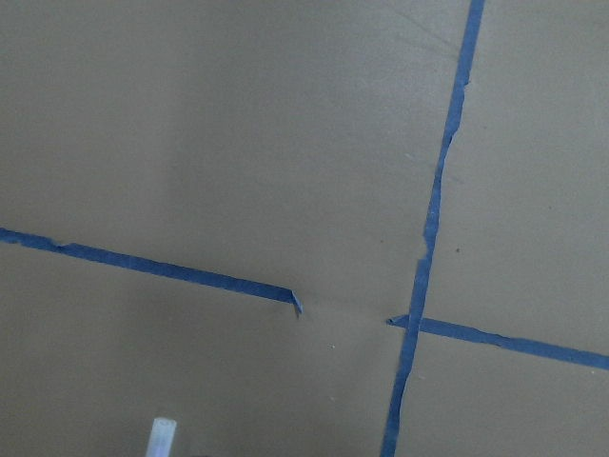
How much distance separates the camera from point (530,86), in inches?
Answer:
approx. 12.8 in
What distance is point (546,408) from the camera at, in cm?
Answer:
approx. 31.1 cm
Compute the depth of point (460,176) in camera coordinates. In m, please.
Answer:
approx. 0.323 m
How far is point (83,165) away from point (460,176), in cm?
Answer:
approx. 28.0 cm
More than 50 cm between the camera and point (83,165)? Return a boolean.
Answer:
false
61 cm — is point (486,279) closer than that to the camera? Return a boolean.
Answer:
true
